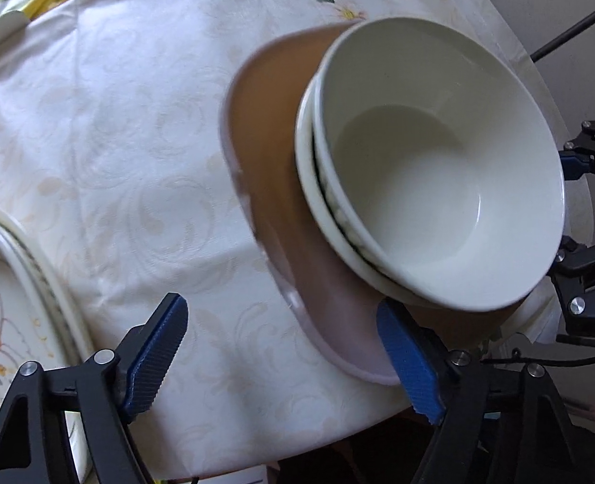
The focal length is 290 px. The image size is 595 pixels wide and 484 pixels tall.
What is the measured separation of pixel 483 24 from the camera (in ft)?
0.497

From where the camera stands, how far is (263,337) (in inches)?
5.98

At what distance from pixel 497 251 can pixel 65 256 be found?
23.4 centimetres

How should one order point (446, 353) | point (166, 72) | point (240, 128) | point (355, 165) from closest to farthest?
point (446, 353)
point (240, 128)
point (355, 165)
point (166, 72)

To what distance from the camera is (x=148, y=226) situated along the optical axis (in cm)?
14.8

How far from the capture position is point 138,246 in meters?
0.146

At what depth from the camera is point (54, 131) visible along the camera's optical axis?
5.44 inches

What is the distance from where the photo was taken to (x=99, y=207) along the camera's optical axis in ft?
0.468

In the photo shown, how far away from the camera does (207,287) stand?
0.150m

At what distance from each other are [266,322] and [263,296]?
15 millimetres

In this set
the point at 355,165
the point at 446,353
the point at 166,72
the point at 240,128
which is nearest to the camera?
the point at 446,353

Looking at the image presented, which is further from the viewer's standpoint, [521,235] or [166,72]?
[166,72]

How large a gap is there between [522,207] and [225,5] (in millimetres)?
238

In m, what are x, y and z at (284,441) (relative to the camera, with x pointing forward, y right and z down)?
(0.146, -0.006, 0.120)

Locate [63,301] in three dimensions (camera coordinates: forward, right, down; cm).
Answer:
(10.7, -11.3, 3.1)

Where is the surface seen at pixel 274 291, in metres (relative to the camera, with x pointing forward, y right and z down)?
(0.156, -0.012, 0.027)

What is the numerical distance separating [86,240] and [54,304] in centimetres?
5.0

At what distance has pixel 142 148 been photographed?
0.491ft

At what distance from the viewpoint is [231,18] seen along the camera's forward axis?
0.165 m

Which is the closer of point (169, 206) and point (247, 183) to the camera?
point (247, 183)

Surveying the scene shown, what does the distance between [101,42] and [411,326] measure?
0.870ft

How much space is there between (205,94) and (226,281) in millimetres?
114
